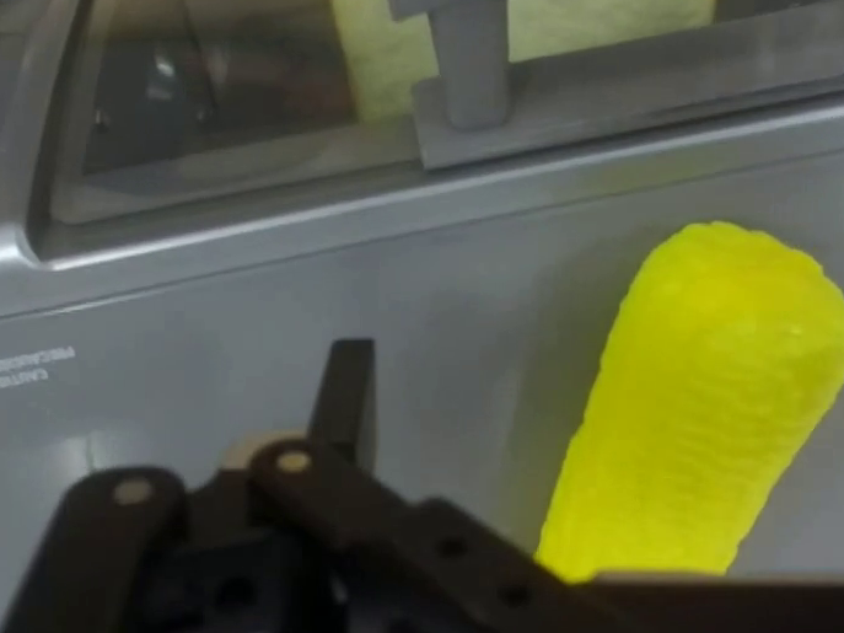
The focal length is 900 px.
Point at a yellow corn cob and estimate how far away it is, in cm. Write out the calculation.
Position in the image: (735, 327)
Endpoints: (598, 372), (787, 467)
Apparent size = sqrt((787 - 598)^2 + (467 - 372)^2) = 212 px
Physical size ≈ 4.3 cm
Depth = focal length * physical size / apparent size = 900 * 4.3 / 212 = 18.3 cm
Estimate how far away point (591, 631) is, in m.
0.077
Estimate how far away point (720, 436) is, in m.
0.177
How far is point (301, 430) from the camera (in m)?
0.217
